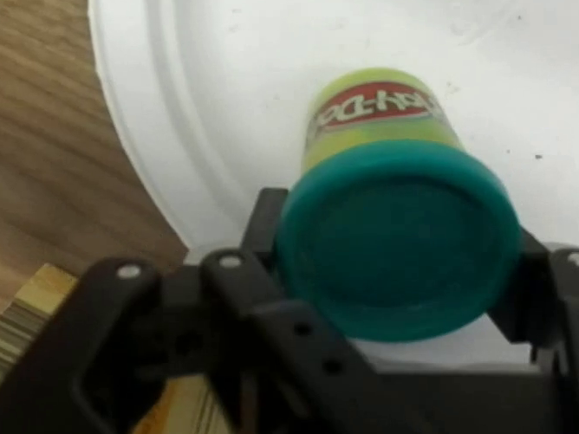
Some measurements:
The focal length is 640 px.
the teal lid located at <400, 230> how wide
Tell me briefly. The breadth of the teal lid located at <400, 230> is about 50 mm.
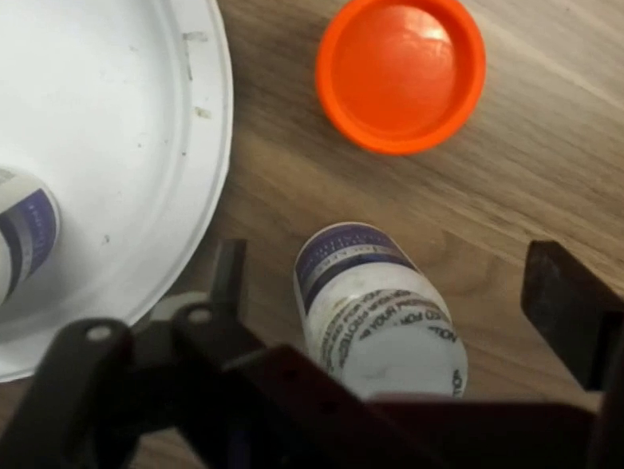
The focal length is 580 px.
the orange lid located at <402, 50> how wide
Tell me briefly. The breadth of the orange lid located at <402, 50> is about 51 mm.
